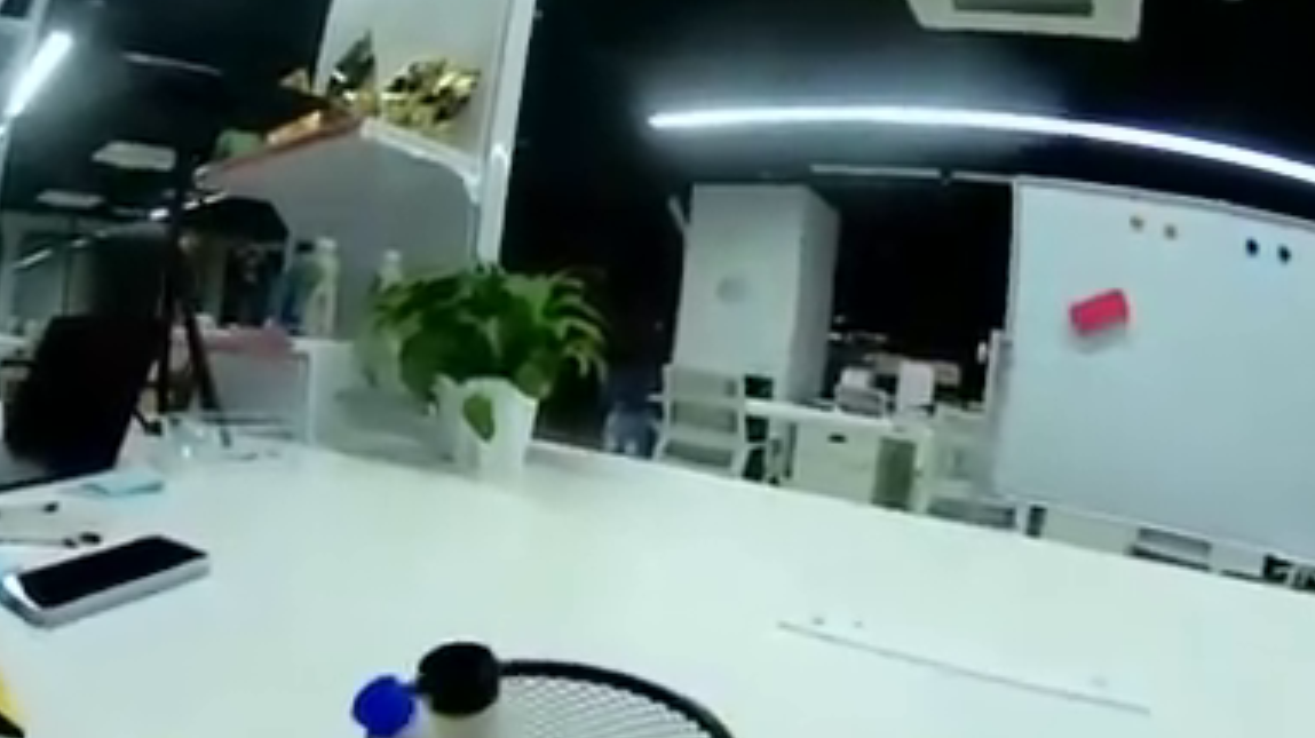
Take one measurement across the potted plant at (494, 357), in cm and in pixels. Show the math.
True size ≈ 29.5 cm
Opposite edges: (417, 396), (592, 308)
Apparent size = √((592 - 417)² + (396 - 308)²) = 196 px
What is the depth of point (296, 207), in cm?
148.8
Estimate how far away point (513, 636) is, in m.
0.462
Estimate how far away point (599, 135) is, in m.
4.754
